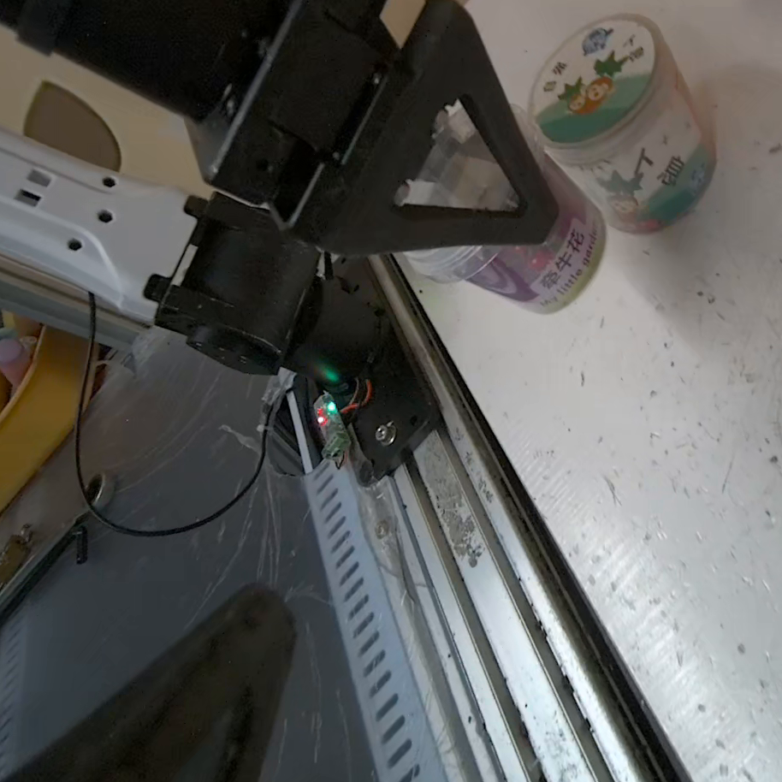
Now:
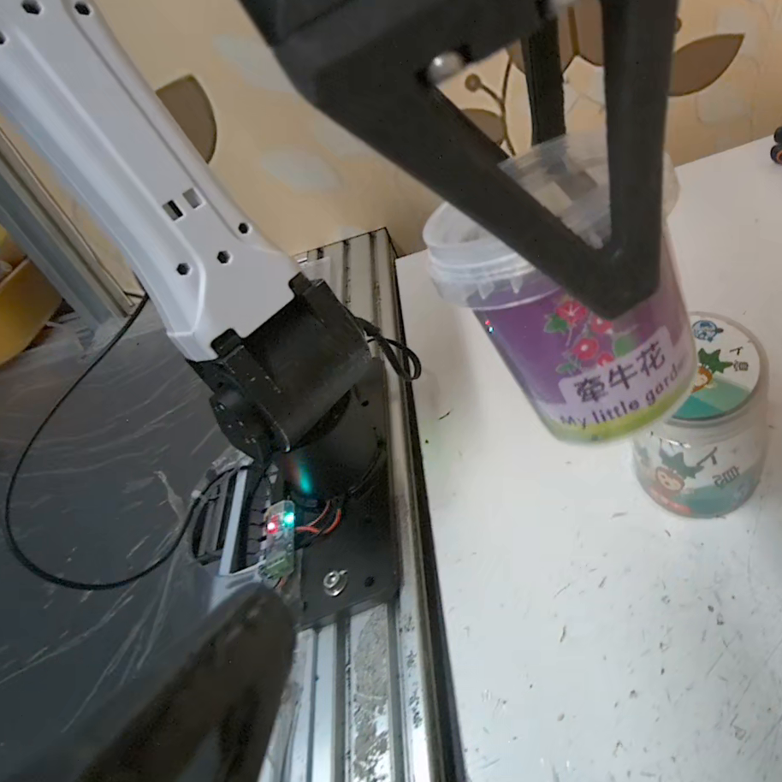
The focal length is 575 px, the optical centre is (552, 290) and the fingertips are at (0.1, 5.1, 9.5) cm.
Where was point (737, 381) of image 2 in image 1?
[636, 70]
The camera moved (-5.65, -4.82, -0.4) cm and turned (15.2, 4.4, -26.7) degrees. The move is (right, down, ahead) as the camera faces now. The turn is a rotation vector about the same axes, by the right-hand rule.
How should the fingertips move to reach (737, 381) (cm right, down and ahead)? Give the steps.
Match in image 1: (636, 70)
Lens distortion: small, but non-square pixels can throw off triangulation
Depth ≈ 31.6 cm
Right of the camera ≈ 10.2 cm
Down from the camera ≈ 4.7 cm
Offset = (right, down, depth) - fingertips = (10.2, 4.7, 31.6) - (0.1, 5.1, 9.5) = (10.1, -0.4, 22.1) cm
Is that point where the fingertips would close? no
